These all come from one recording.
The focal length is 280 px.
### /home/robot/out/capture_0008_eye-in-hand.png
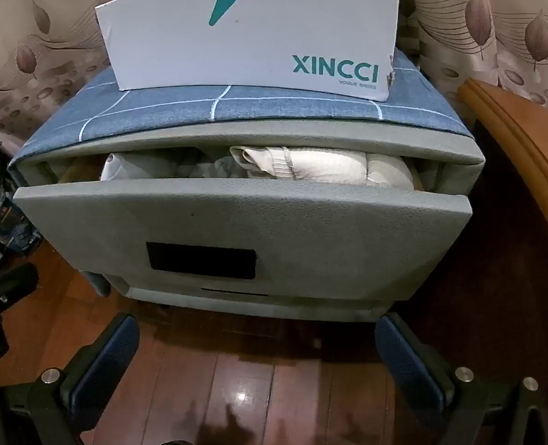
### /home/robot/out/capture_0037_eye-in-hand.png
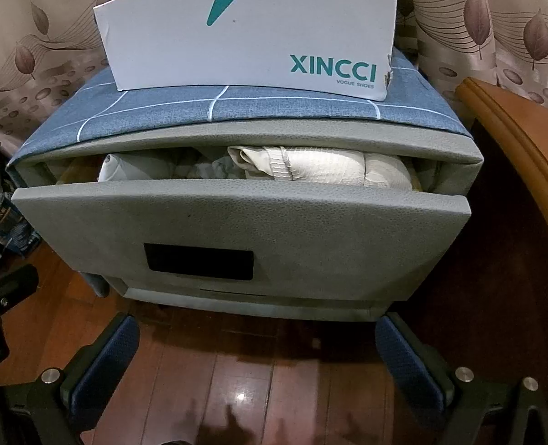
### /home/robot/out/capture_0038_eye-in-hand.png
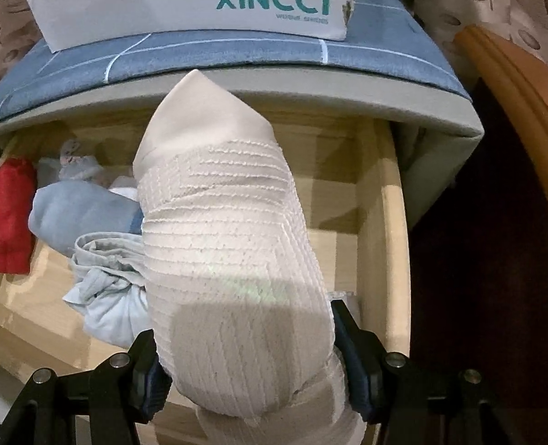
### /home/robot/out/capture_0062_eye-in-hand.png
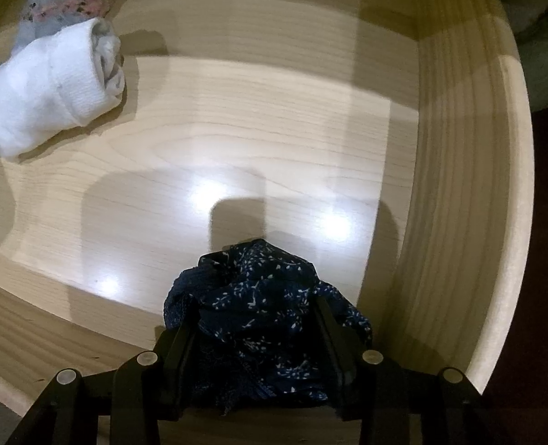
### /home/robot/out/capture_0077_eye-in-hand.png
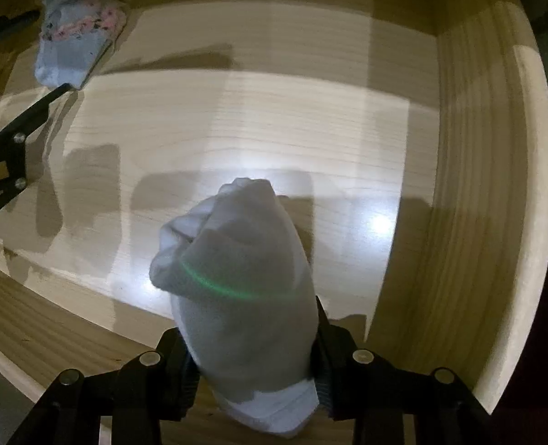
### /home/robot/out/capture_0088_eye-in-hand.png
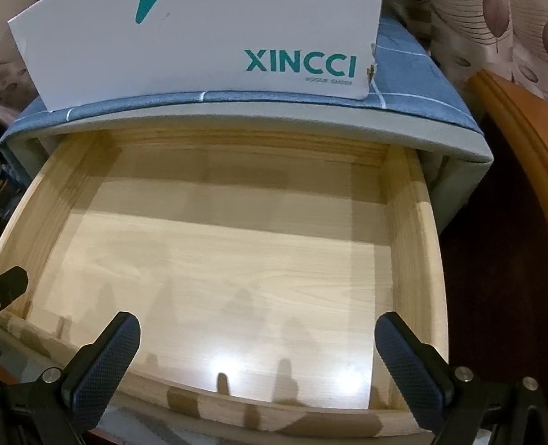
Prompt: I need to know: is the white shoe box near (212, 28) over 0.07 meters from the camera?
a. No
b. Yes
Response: b

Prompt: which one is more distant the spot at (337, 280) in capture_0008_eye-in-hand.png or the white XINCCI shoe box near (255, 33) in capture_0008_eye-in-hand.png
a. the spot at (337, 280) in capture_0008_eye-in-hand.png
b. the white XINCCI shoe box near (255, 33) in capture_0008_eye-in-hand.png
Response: a

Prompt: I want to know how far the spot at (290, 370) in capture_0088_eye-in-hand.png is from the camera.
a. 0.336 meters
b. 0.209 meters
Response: b

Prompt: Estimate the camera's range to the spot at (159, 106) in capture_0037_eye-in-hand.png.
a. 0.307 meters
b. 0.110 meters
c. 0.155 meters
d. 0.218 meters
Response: d

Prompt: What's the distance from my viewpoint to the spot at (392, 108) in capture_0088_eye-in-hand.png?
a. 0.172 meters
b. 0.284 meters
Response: a

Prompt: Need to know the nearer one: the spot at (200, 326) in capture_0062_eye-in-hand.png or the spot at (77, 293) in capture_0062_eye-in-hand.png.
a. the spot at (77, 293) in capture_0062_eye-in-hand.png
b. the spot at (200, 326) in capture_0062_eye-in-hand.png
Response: b

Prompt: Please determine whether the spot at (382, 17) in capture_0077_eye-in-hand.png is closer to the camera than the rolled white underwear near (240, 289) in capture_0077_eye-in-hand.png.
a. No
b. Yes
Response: a

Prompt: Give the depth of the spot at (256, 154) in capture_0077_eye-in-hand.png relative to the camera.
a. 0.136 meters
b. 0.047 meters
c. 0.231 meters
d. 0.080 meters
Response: a

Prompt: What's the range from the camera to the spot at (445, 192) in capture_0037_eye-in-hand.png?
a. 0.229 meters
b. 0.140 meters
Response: a

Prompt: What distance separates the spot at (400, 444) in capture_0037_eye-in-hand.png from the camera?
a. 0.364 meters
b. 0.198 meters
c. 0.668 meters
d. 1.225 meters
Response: a

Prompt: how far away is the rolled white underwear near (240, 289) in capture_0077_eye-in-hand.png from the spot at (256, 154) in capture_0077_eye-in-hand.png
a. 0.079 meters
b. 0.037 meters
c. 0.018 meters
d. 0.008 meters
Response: a

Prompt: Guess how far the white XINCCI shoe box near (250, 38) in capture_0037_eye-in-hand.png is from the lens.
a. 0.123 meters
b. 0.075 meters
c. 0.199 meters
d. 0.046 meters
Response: c

